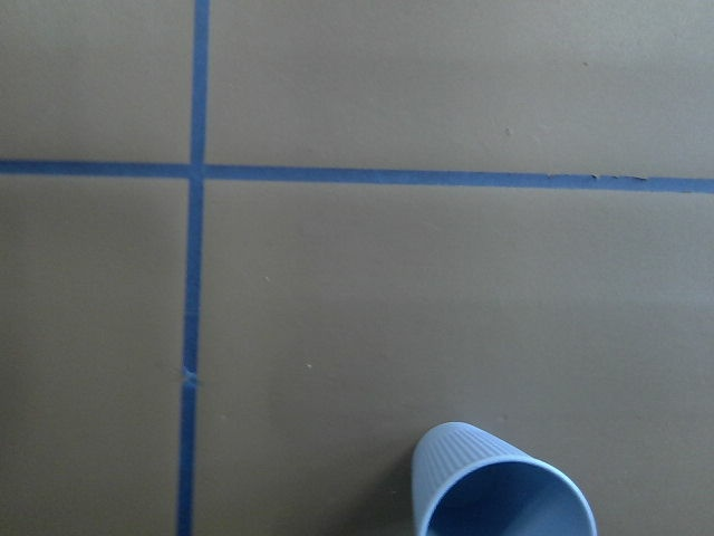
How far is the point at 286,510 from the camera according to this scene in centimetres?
33.4

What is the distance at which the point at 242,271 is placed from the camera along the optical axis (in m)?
0.338

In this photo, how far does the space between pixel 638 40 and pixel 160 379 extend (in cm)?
39.5

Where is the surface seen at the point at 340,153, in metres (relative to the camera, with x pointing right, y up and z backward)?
(-0.011, 0.078, -0.344)

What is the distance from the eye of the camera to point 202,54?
0.342m

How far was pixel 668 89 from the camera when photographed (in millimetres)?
357

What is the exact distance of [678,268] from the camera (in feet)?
1.157

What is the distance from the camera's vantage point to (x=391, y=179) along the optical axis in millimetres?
345

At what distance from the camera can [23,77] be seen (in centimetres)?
33.5

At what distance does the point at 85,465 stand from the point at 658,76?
0.461m

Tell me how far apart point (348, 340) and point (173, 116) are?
18.6 cm

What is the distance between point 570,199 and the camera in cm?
35.1

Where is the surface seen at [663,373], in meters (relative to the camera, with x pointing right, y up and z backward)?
(0.206, -0.069, -0.350)

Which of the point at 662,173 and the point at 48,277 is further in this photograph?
the point at 662,173

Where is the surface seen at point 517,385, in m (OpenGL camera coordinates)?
(0.106, -0.076, -0.345)

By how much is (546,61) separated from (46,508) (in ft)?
1.439

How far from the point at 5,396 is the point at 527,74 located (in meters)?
0.401

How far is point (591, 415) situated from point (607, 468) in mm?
36

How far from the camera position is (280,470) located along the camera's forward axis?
33.5cm
